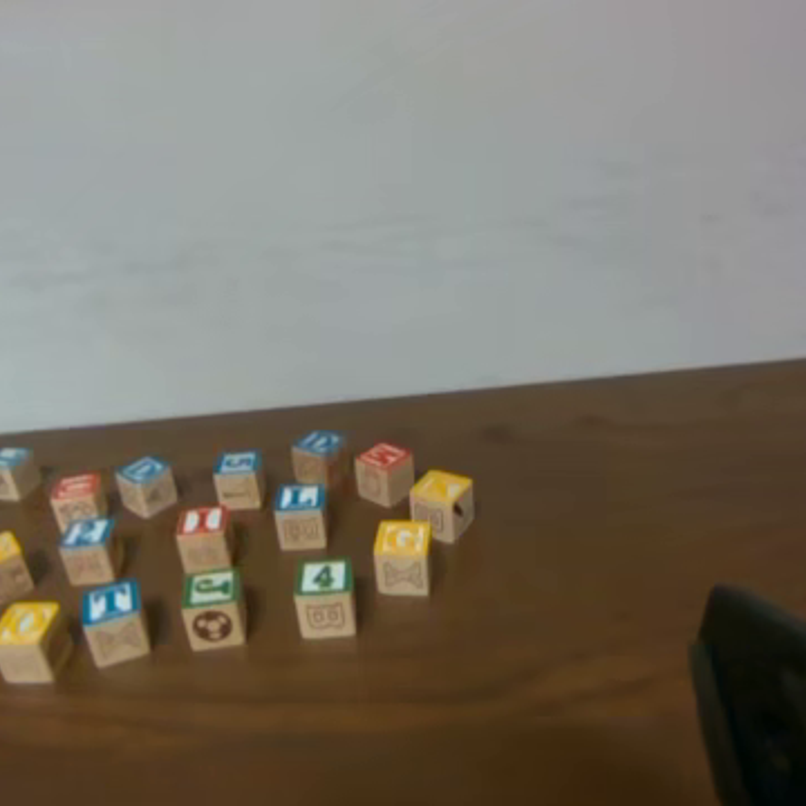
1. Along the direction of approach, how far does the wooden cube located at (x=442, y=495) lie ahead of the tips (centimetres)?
31.0 centimetres forward.
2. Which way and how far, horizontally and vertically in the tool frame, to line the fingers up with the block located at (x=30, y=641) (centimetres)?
You'd move 14.8 centimetres left and 19.9 centimetres down.
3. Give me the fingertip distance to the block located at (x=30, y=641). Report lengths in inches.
That's about 13.0 inches.
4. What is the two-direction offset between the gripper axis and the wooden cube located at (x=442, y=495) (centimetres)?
Shift 7.7 centimetres right and 16.8 centimetres down.
